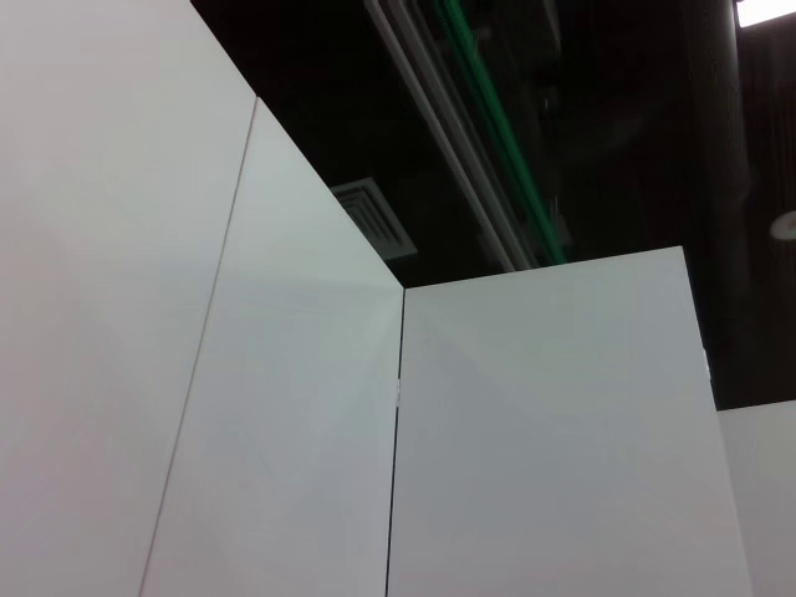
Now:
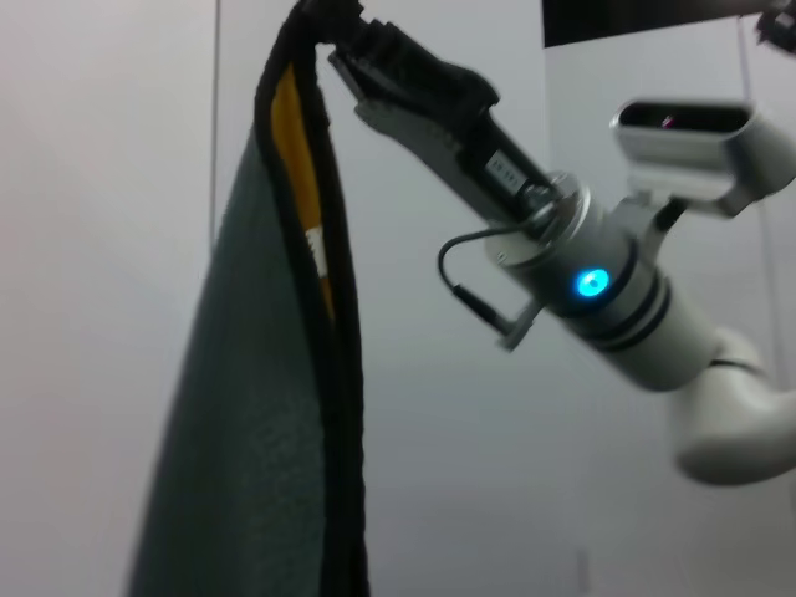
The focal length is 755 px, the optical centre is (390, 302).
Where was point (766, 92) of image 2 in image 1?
out of view
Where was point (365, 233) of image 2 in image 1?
out of view
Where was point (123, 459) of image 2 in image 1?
out of view
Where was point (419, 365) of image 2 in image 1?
out of view
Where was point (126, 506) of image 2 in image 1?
out of view
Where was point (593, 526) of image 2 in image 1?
out of view
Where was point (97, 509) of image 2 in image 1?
out of view
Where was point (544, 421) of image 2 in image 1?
out of view
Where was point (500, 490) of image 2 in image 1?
out of view
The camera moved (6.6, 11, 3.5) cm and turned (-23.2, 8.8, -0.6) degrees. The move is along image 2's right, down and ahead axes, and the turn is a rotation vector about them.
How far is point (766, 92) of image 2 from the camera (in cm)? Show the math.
Match in image 1: out of view, so can't triangulate
Depth by eye ≈ 143.4 cm
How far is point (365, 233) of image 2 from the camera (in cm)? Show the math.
Match in image 1: out of view, so can't triangulate
Depth by eye ≈ 87.1 cm
